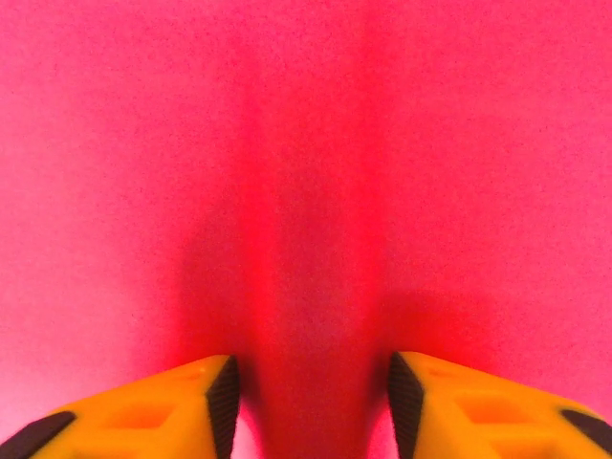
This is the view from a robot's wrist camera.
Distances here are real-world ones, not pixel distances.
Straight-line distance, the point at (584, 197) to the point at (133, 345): 112 millimetres.
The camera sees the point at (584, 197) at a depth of 84 millimetres.
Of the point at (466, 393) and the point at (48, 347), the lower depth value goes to the point at (466, 393).
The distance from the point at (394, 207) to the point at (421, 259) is 14 millimetres.
